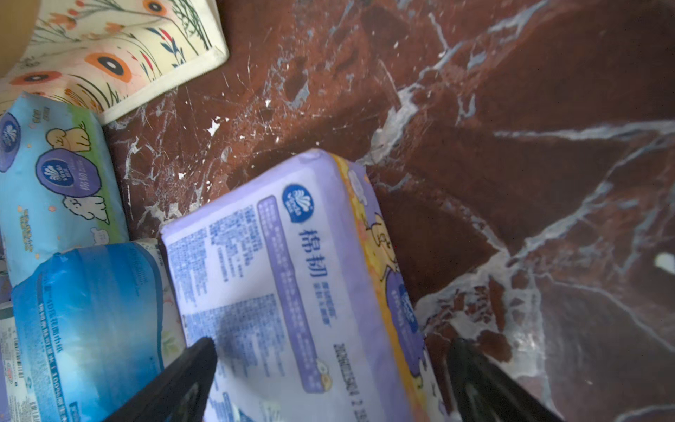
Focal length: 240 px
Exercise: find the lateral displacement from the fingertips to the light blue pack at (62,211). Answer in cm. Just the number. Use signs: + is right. -21.4
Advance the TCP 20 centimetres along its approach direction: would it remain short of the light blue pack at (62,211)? no
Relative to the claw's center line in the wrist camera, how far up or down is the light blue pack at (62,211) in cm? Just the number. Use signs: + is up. 0.4
